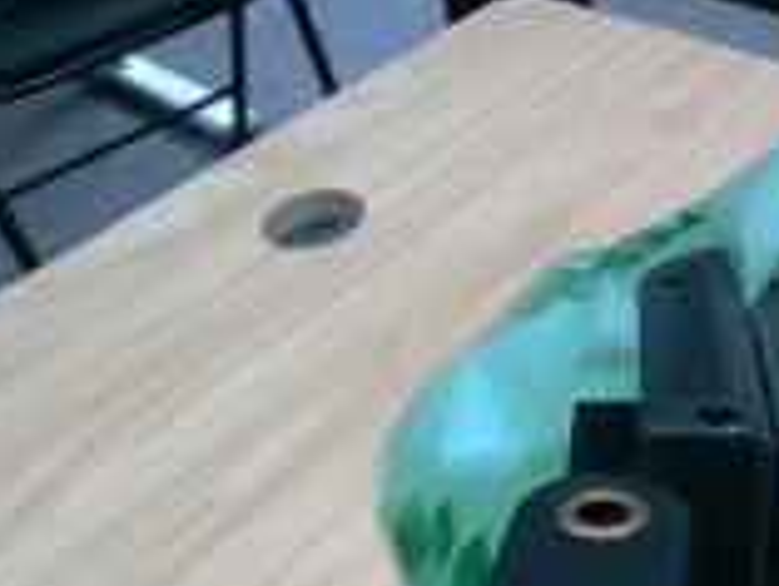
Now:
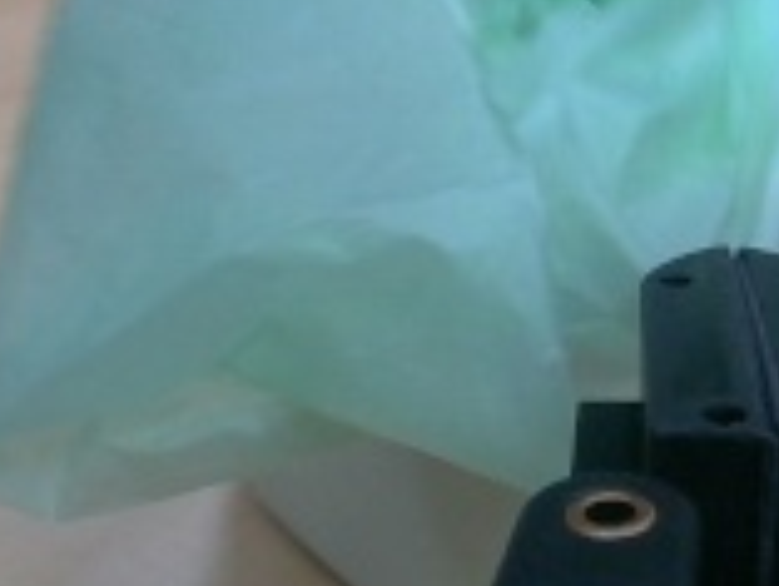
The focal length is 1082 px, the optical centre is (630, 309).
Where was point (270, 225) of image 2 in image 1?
out of view
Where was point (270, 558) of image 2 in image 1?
out of view
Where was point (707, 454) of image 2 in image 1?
on the gripper
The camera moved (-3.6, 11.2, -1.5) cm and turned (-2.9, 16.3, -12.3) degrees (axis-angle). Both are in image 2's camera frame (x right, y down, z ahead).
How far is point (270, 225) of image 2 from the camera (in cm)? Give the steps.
Same point in image 1: out of view, so can't triangulate
Depth by eye ≈ 10.8 cm
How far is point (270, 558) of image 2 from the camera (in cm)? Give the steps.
Same point in image 1: out of view, so can't triangulate
Depth by eye ≈ 24.8 cm
